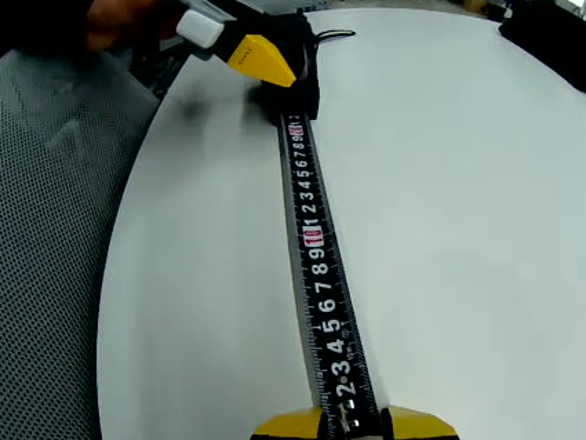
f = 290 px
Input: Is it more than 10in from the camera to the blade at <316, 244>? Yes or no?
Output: no
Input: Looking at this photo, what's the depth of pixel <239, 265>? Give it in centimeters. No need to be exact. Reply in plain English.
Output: Pixel <239, 265> lies at roughly 17cm from the camera.
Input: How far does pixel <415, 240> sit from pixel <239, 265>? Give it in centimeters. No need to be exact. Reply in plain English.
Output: From pixel <239, 265> to pixel <415, 240> it is 10cm.
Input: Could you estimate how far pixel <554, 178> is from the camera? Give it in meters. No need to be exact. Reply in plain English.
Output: Relative to the camera, pixel <554, 178> sits at a depth of 0.17m.
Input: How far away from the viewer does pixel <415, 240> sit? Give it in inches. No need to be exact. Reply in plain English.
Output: The depth of pixel <415, 240> is 6in.
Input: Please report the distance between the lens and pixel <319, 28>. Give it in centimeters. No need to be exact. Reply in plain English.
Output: Pixel <319, 28> appears at a camera distance of 40cm.
